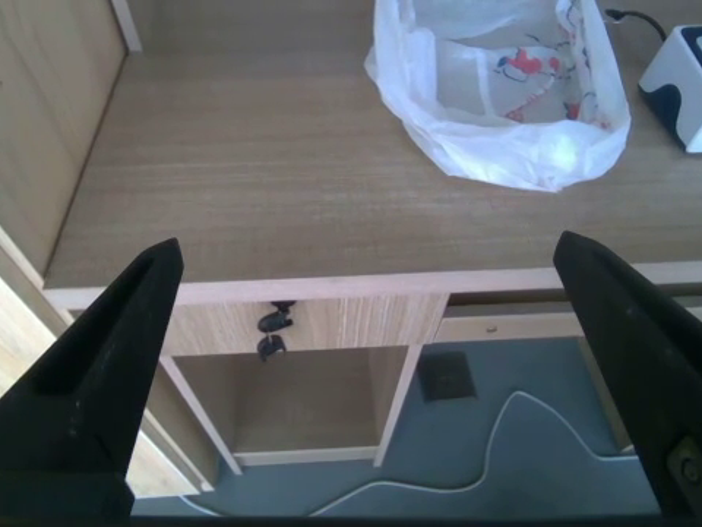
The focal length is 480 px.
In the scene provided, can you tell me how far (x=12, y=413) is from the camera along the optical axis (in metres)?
0.07

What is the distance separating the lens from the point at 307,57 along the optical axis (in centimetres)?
53.9

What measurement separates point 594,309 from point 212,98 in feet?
1.51

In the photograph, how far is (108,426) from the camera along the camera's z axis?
3.26 inches

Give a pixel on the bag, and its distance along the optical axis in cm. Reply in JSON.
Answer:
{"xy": [506, 88], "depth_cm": 50.5}

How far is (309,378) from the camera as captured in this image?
90.6 centimetres

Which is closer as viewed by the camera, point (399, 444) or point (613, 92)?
point (613, 92)

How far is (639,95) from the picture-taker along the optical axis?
0.52 metres

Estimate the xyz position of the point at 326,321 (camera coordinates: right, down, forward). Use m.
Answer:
(-0.023, 0.053, 0.437)

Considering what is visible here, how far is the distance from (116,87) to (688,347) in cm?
54.2

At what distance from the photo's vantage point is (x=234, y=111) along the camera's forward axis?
474 mm

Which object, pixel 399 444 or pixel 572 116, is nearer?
pixel 572 116

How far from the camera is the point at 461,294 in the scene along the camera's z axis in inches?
18.08

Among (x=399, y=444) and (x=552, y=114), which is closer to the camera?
(x=552, y=114)

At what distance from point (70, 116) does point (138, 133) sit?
0.06 m

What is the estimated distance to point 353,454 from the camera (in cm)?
89.2

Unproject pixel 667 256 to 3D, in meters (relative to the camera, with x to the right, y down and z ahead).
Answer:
(0.249, -0.005, 0.391)

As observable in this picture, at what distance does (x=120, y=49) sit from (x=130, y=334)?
1.738 feet
